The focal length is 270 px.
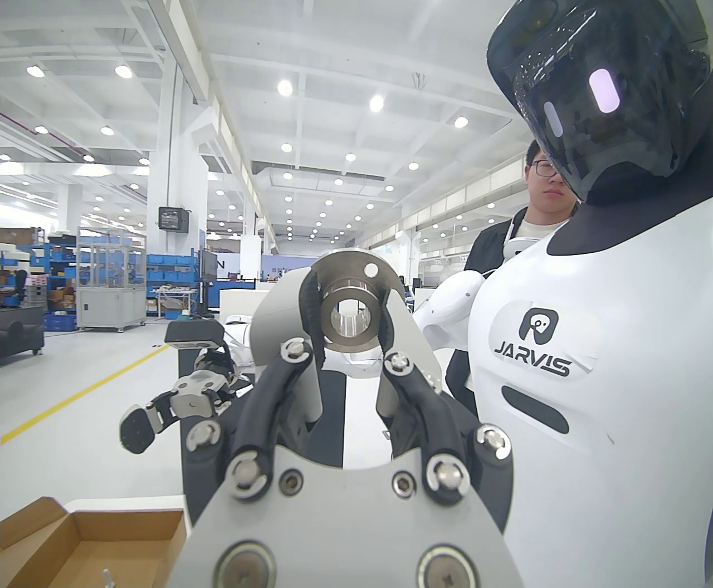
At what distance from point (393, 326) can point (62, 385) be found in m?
3.947

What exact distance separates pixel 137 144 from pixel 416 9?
577.5cm

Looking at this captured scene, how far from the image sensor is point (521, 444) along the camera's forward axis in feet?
0.786

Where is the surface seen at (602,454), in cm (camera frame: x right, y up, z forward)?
(17.8, -10.9, 17.0)

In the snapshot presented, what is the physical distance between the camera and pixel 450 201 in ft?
25.419

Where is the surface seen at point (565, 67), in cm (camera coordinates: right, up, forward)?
(20.0, 21.2, 22.1)

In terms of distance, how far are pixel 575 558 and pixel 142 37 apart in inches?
242.70

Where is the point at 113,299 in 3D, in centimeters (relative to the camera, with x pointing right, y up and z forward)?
(-436.9, -4.1, 476.2)

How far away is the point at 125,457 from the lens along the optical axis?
1643 mm

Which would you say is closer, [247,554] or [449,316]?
[247,554]

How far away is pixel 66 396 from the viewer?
232.1cm

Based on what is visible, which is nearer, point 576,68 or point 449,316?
point 576,68

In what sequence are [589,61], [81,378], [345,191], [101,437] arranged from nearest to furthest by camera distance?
[589,61]
[101,437]
[81,378]
[345,191]

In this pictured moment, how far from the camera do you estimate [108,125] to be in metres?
4.857

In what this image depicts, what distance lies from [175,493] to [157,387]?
5.570ft

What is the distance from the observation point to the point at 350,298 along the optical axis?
0.434 feet

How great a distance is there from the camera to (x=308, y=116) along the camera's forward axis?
215.80 inches

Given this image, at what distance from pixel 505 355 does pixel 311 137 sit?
7.061 m

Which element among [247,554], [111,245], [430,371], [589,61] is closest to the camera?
[247,554]

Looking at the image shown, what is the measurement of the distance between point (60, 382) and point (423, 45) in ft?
21.617

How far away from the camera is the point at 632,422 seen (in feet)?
0.508

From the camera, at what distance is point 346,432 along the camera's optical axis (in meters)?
2.133

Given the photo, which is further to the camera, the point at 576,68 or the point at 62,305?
the point at 62,305
